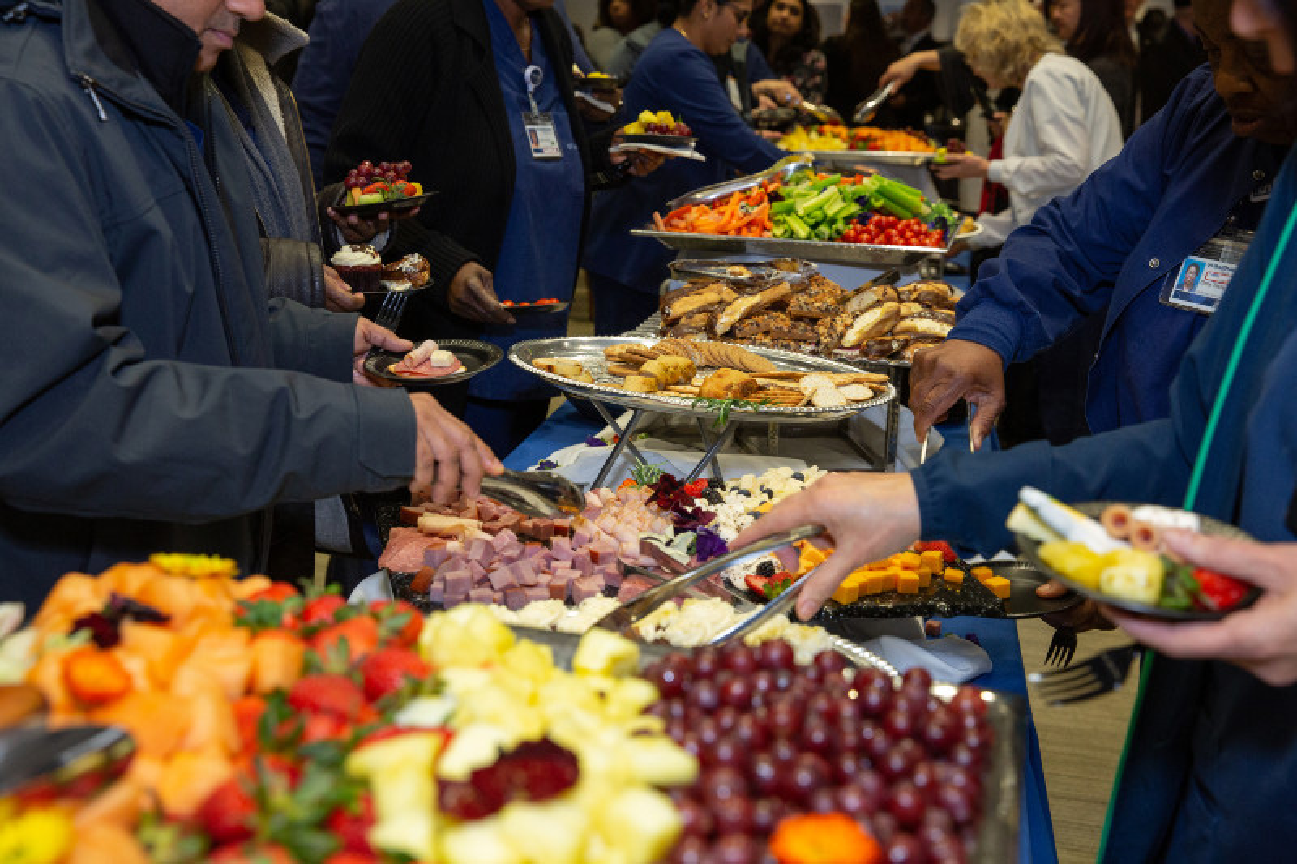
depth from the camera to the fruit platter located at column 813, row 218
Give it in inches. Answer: 111.8 in
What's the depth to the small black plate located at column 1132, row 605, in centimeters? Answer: 111.0 cm
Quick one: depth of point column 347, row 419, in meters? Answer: 1.349 m
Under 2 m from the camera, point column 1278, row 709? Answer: yes
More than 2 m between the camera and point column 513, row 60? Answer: yes
